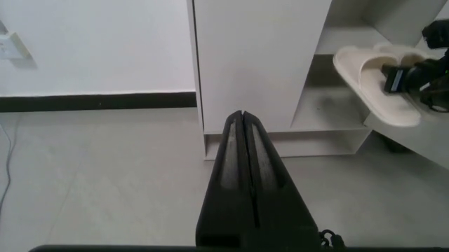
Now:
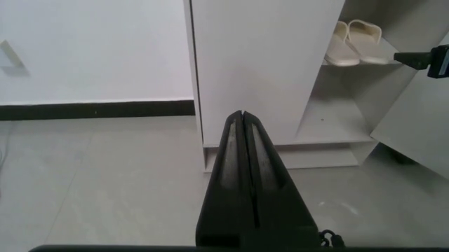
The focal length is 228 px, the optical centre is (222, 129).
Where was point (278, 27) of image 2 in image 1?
[273, 16]
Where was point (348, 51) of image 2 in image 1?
[340, 41]
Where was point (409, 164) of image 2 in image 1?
[403, 152]
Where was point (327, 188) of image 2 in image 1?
[322, 175]
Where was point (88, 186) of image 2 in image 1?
[94, 173]
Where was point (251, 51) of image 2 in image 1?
[248, 39]
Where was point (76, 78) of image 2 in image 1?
[82, 70]
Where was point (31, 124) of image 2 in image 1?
[37, 116]
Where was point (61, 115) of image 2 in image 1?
[66, 106]
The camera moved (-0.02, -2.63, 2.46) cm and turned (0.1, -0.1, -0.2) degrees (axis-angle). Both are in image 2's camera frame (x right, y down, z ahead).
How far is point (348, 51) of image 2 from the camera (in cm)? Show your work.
Match in image 1: (340, 41)
Lens distortion: small
Corrected for the turn = (340, 41) rotated by (-0.1, 0.1, 0.2) degrees = (341, 42)
Shift in y = 42 - 51 = -9 px, too small to triangulate
Estimated depth: about 41.4 cm
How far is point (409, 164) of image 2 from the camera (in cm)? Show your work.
Match in image 1: (403, 152)
Lens distortion: small
Corrected for the turn = (403, 152) rotated by (-0.1, 0.1, 0.2) degrees = (404, 153)
Shift in y = 153 - 164 = -11 px
Pixels from centre = 153 - 129 = 24 px
Depth = (focal length * move down - pixels from centre * move ahead) / shift = (228 * (-2.63) - 24 * 2.46) / (-11) = (-599.64 - 59.04) / (-11) = -658.68 / (-11) = 59.9 cm
